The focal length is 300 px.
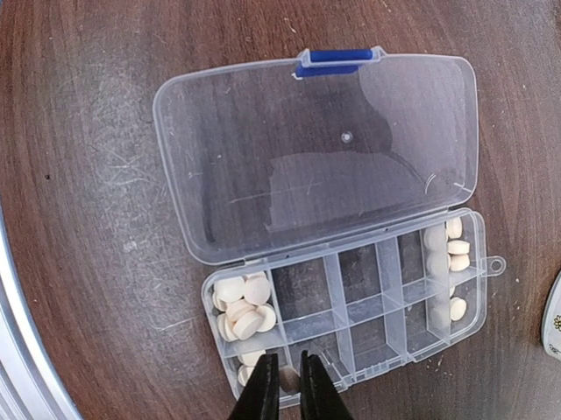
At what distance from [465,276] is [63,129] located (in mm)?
203

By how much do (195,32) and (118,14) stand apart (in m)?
0.042

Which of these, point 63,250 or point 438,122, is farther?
point 438,122

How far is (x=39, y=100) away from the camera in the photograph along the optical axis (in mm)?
100

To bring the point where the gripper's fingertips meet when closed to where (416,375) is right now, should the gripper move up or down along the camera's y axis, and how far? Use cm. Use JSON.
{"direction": "down", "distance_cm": 4.0}

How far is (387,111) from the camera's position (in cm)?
12.7

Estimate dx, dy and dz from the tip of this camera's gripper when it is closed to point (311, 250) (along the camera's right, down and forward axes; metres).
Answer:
(0.009, -0.037, 0.026)

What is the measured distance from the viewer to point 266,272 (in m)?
0.111

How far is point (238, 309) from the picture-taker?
0.355 feet

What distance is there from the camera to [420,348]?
12.4 centimetres

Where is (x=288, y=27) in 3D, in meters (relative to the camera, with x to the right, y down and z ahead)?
(0.002, -0.082, 0.118)

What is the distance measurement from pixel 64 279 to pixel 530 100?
293mm

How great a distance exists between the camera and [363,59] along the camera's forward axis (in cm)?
9.2

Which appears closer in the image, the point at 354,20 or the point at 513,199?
the point at 354,20

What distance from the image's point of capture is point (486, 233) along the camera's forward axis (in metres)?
0.141

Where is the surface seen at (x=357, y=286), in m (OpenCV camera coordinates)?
(0.032, 0.035, 0.125)

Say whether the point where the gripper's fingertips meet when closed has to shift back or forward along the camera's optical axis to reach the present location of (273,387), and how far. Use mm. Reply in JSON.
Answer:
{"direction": "back", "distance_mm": 18}

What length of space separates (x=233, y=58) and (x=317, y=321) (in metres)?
0.118

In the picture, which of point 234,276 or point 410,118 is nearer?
point 234,276

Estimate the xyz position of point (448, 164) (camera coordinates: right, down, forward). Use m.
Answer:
(0.083, -0.022, 0.134)

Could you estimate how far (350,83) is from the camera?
0.405 feet

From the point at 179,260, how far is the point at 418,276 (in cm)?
10.9

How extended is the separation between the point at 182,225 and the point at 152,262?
0.020 m

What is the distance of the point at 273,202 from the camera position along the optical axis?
0.120 metres

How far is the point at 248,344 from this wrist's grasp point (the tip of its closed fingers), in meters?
0.024
